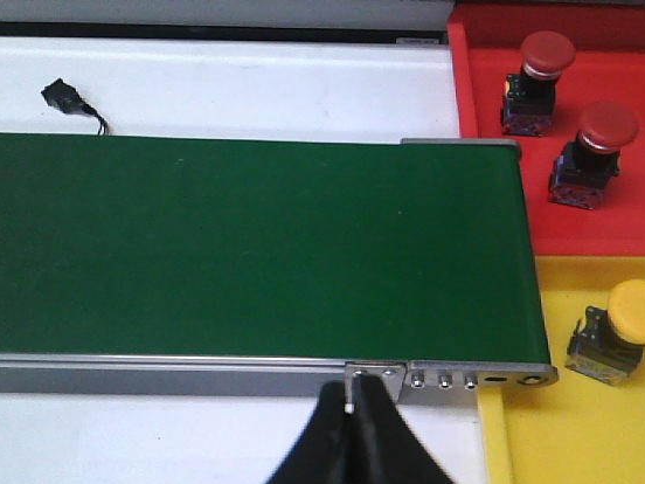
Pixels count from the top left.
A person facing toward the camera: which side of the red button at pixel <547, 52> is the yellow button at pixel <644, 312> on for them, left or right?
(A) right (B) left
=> B
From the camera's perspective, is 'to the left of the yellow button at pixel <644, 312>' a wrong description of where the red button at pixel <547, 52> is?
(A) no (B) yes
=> A
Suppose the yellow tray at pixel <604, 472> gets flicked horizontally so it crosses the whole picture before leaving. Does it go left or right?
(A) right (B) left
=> B
